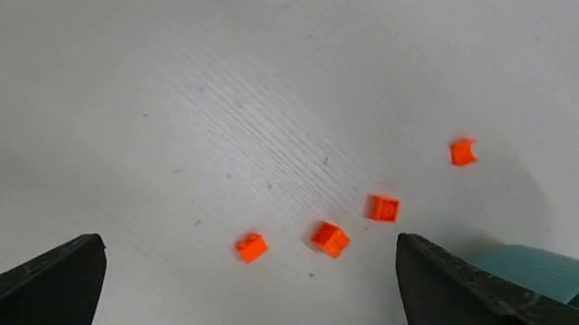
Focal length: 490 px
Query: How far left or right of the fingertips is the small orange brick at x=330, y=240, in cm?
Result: right by 4.6
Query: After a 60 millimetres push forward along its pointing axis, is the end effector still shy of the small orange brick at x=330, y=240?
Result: yes
